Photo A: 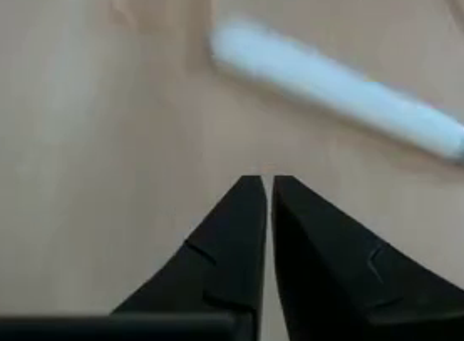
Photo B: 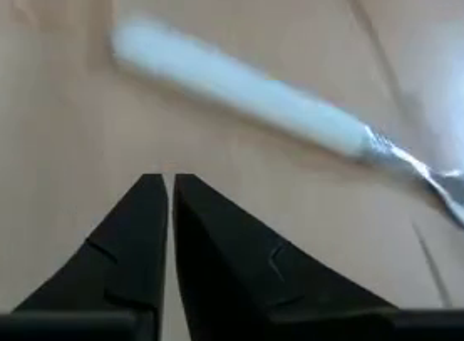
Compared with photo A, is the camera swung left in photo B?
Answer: No.
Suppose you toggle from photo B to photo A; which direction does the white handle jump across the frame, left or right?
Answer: Right.
